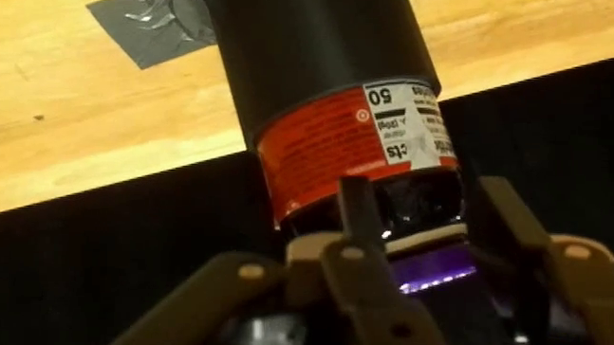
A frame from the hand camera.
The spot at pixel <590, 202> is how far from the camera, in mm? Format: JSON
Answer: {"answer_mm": 782}
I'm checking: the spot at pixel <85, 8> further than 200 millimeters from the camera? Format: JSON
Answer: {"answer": true}
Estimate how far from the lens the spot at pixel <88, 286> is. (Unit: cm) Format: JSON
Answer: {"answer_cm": 65.5}
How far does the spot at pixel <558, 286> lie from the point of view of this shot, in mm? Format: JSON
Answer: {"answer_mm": 119}
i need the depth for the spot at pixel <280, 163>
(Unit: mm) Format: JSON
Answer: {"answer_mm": 240}
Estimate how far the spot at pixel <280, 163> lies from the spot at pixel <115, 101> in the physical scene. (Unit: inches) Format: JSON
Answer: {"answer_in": 6.3}
